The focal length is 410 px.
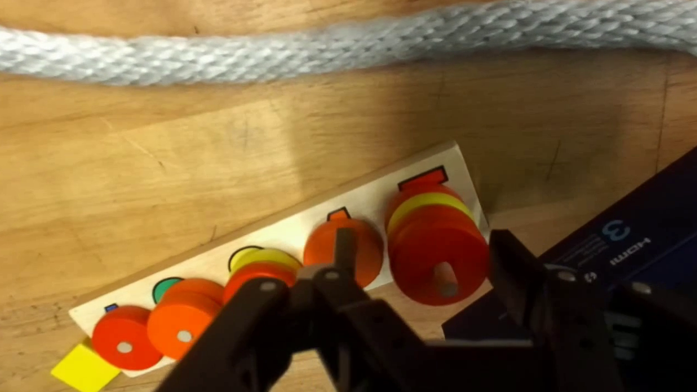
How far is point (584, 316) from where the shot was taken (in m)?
0.096

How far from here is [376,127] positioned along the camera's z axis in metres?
0.185

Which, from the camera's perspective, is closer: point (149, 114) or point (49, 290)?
point (149, 114)

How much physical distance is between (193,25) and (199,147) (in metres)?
0.053

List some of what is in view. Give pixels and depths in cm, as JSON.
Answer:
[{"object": "pale wooden peg board", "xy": [375, 202], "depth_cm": 19.3}, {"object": "dark blue box", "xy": [651, 218], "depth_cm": 18.2}, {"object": "bench", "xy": [188, 191], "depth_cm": 19.9}]

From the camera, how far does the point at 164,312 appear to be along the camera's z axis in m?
0.199

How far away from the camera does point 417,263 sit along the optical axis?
0.156 meters

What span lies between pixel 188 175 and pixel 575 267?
19.1cm

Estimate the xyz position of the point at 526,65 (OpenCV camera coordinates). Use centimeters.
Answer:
(7.5, -5.5, 17.3)

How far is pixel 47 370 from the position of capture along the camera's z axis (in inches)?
9.82

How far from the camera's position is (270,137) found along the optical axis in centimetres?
18.7

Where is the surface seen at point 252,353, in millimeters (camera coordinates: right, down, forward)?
(-22, 36, 92)

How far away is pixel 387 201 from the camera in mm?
193

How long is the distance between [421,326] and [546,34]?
16.4 cm

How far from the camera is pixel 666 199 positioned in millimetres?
183

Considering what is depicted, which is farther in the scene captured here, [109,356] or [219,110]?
[109,356]

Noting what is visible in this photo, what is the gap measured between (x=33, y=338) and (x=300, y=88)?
219mm

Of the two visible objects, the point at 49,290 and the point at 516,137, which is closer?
the point at 516,137
